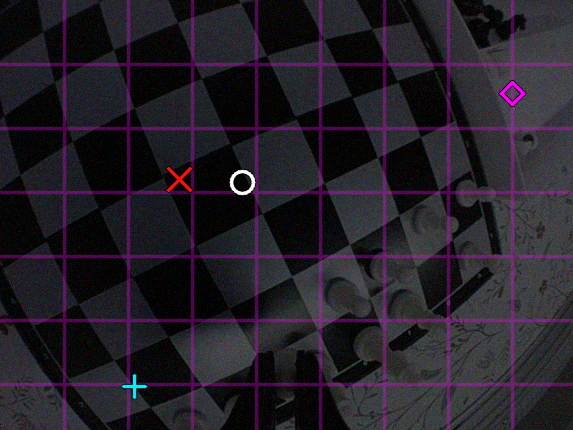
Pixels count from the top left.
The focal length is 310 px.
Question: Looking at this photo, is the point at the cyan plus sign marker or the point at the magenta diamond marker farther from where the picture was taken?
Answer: The point at the magenta diamond marker.

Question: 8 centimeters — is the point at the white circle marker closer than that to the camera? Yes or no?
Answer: No.

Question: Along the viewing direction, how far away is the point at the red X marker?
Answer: 12.1 centimeters.

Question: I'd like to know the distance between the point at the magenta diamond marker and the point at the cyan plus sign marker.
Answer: 32.7 centimeters.

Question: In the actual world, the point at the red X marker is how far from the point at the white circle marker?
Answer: 2.7 centimeters.

